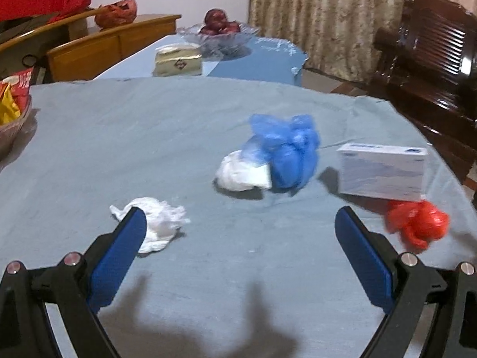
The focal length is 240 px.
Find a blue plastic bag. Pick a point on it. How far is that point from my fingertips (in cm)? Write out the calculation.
Where the fingertips would meet: pixel (241, 208), depth ~ 13.1 cm
Blue plastic bag: pixel (288, 145), depth ~ 26.1 cm
Forward = object depth - fingertip depth = 26.1 - 13.1 = 13.0 cm
Right of the fingertips ~ 5.2 cm
Down from the fingertips ~ -3.5 cm
Distance = sqrt(forward**2 + right**2 + down**2) = sqrt(13.0**2 + 5.2**2 + (-3.5)**2) = 14.4 cm
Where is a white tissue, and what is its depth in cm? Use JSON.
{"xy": [164, 219], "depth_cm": 20.4}
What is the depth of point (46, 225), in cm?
21.1
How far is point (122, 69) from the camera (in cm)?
64.5
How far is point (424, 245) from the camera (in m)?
0.189
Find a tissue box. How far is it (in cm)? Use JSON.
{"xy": [384, 171], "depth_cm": 22.7}
